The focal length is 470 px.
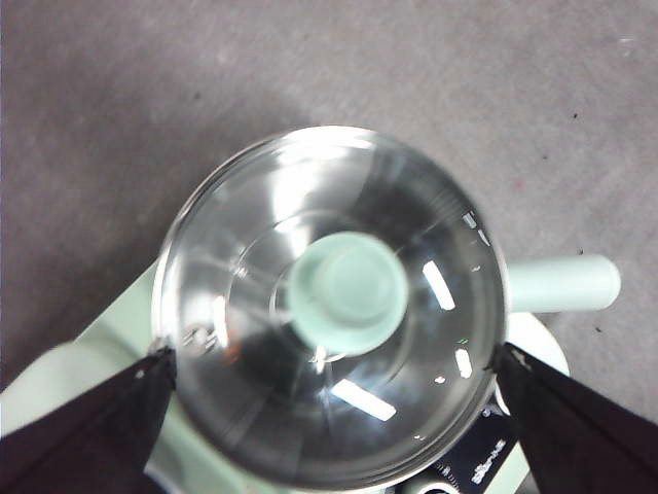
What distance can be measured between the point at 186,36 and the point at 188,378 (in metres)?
0.295

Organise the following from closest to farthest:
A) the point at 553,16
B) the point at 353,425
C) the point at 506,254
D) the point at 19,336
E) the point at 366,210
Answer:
1. the point at 353,425
2. the point at 366,210
3. the point at 19,336
4. the point at 506,254
5. the point at 553,16

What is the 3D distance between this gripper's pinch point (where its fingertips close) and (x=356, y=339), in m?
0.060

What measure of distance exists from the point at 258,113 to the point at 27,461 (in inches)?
12.98

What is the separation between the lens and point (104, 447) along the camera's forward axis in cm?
9.2

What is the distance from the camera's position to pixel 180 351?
194mm

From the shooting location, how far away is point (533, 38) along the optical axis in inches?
16.74

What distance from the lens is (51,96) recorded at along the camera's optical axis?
350 mm

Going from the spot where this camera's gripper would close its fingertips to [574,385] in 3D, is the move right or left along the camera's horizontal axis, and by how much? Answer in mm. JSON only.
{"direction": "right", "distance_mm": 47}

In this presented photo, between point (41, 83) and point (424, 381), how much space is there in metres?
0.347

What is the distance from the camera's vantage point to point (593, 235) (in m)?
0.395

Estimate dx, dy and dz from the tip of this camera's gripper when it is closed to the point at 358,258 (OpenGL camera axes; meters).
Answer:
(0.007, 0.026, -0.045)

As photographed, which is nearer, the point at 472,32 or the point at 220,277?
the point at 220,277

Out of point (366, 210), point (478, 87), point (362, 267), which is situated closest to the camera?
point (362, 267)

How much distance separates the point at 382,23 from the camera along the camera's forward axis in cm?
40.5

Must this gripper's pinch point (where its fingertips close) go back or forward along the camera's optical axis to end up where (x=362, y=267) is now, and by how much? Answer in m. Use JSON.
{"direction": "forward", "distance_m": 0.044}

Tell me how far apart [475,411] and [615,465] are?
0.134 metres

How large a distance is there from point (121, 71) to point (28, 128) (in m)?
0.079

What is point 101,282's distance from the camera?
0.328 metres

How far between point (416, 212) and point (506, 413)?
144mm

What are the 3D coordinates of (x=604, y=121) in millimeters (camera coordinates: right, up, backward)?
(238, 112, -419)

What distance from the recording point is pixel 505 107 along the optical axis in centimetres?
40.7

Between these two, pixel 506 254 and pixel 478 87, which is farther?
pixel 478 87

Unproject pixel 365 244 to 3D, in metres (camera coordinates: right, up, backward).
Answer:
(0.011, 0.001, -0.172)

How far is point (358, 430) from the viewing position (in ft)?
0.685

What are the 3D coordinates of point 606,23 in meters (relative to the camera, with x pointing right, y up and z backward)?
(0.255, 0.212, -0.442)

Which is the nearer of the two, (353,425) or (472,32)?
(353,425)
